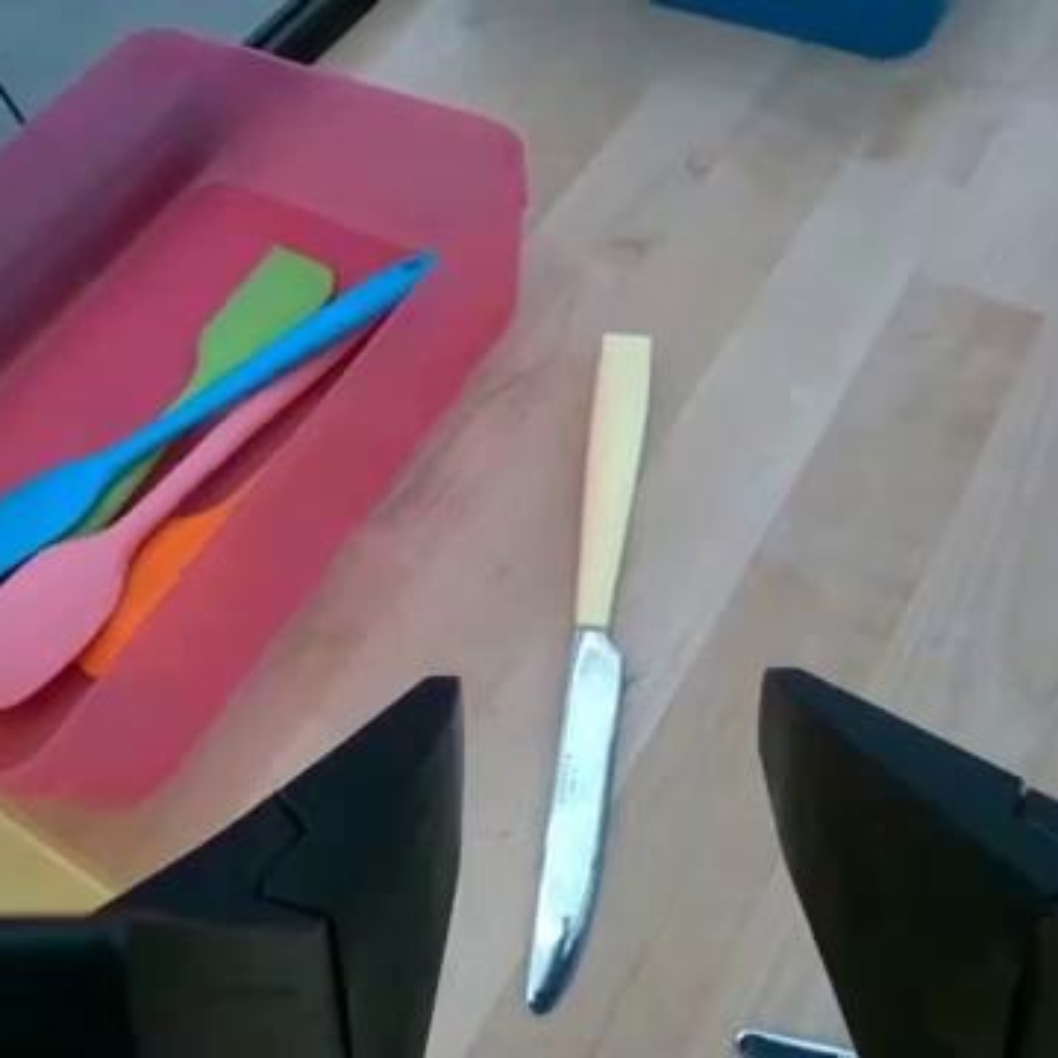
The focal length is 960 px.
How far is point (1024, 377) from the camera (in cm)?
32.3
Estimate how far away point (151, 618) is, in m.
0.25
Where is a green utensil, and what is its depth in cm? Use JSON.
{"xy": [283, 292], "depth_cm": 37.7}
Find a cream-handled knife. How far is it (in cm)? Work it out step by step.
Location: (621, 386)
Opposite edges: (556, 999), (631, 337)
Size in the image = sqrt((631 - 556)**2 + (999 - 337)**2) = 666 px
Physical size ~ 21.1 cm
Distance = focal length * physical size / size in the image = 960 * 21.1 / 666 = 30.4 cm
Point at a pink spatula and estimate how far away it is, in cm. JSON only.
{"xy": [33, 621], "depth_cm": 30.9}
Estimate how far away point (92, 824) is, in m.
0.28
